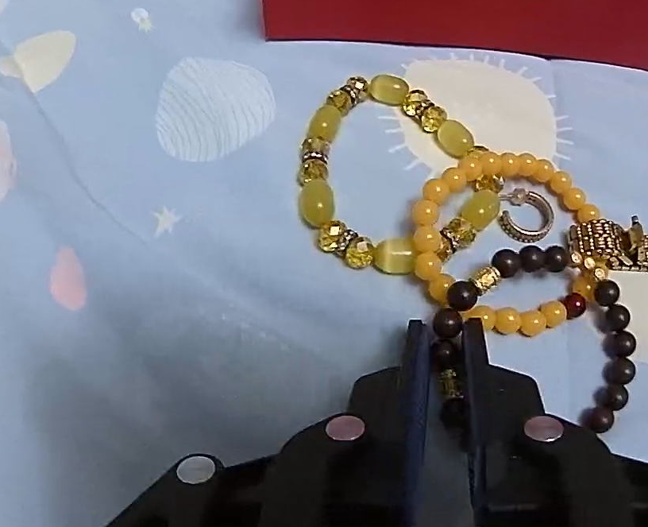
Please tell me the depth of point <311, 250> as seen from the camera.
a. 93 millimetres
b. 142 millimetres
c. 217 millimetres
b
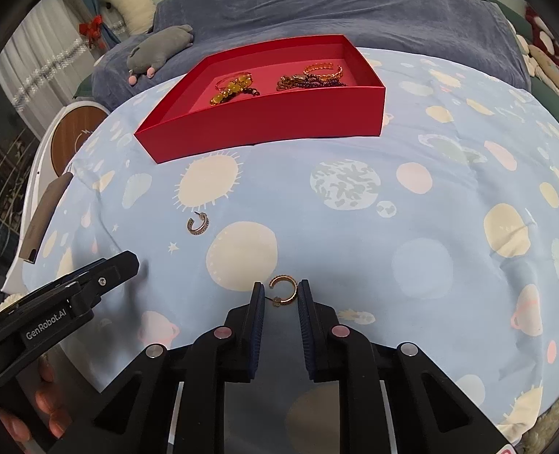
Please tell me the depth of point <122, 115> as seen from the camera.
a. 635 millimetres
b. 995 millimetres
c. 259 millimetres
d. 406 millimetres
d
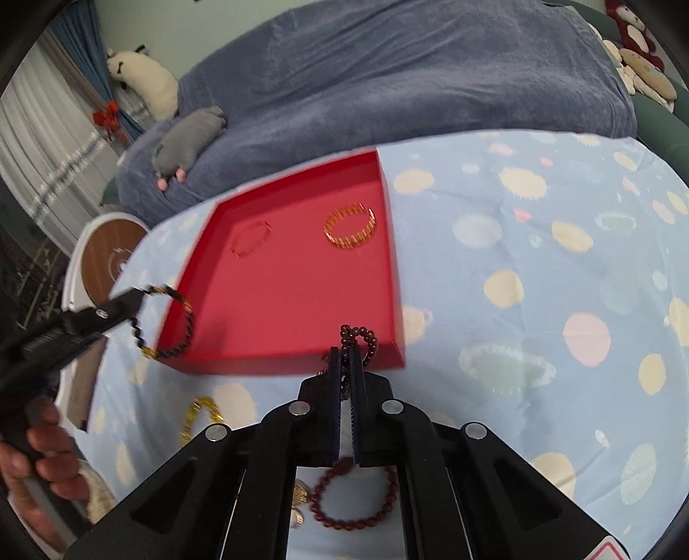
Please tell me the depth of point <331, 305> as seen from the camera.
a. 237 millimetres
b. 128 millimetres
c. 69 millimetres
a
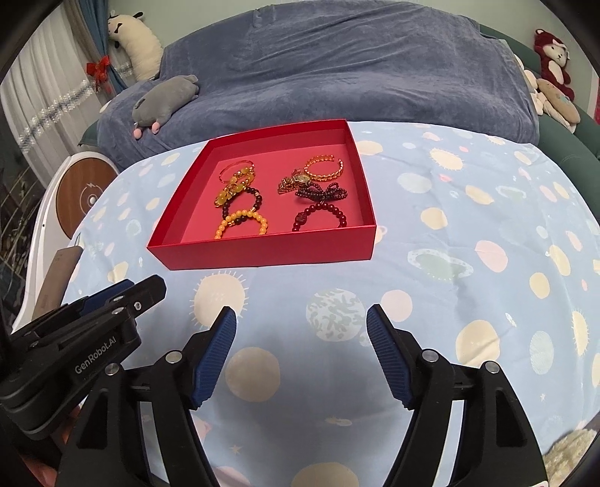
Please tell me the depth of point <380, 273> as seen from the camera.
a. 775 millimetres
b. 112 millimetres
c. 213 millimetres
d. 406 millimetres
c
